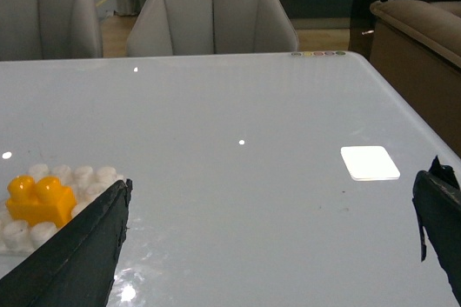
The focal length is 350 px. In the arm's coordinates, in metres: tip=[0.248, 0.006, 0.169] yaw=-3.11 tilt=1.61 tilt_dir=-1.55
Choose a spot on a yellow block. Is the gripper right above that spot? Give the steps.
Yellow block: pixel (36, 198)
Going straight down, the gripper lands: below the image
Offset right in the image ~ -0.227 m
Offset up in the image ~ 0.214 m
Image right, in the arm's axes = (cos(yaw), sin(yaw)) = (cos(-3.11), sin(-3.11)) = (-1.000, -0.032)
Image up, in the arm's axes = (-sin(yaw), cos(yaw)) = (0.032, -1.000)
Move = offset right * image right + offset up * image up = -0.227 * (-1.000, -0.032) + 0.214 * (0.032, -1.000) = (0.234, -0.207) m
New position = tip + move = (0.248, 0.006) + (0.234, -0.207) = (0.482, -0.201) m
Length of the move = sqrt(0.234**2 + (-0.207)**2) = 0.312 m
Lined up (within 0.02 m)? 0.312 >= 0.02, so no
